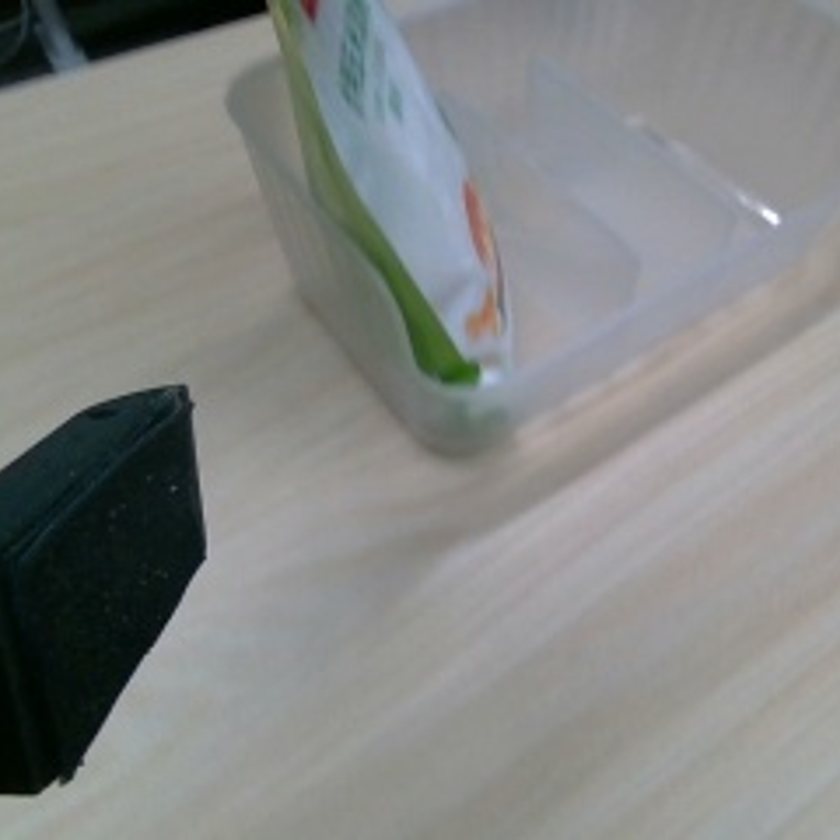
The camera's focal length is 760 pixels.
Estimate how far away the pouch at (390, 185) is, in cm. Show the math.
Physical size ≈ 4.1 cm
Endpoints: (342, 210), (461, 150)
Size in the image = √((461 − 342)² + (210 − 150)²) = 133 px
Distance = focal length × physical size / size in the image = 760 × 4.1 / 133 = 23.4 cm
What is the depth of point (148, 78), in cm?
42.8
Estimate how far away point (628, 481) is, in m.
0.286
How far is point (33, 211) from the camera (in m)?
0.361
